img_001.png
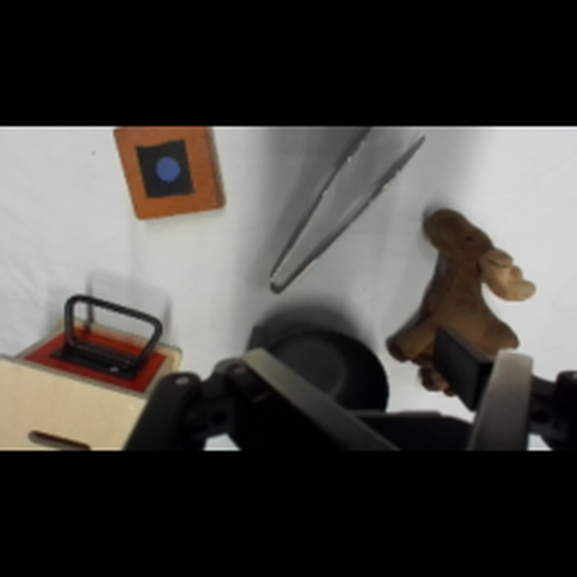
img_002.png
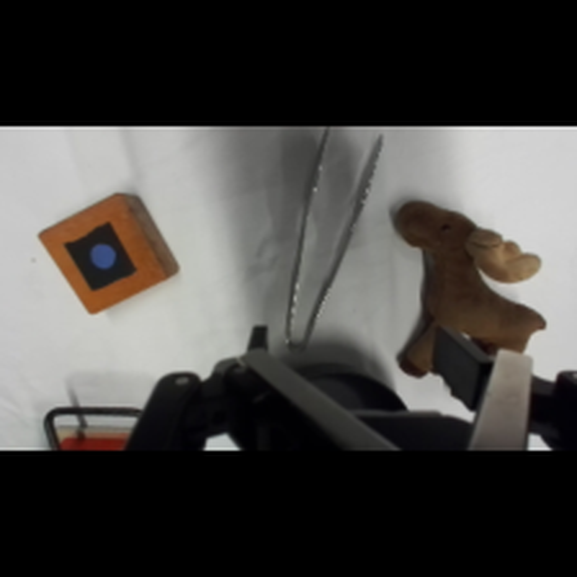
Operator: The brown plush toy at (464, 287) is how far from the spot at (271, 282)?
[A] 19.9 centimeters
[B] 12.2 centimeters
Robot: A
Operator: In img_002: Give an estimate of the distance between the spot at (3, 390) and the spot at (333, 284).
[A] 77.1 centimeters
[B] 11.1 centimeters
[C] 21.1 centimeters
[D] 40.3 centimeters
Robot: D
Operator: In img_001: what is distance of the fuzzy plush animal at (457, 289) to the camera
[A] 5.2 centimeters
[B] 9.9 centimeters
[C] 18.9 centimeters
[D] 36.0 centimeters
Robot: D
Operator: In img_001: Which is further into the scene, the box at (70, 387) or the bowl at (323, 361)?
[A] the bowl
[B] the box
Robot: A
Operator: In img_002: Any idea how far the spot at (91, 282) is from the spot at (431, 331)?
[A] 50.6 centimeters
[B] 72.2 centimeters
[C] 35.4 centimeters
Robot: C
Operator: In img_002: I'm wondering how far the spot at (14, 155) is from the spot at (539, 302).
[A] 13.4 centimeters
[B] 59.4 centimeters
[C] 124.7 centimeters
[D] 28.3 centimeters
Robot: B
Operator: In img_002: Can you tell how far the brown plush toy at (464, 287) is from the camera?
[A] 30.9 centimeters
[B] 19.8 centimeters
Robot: A
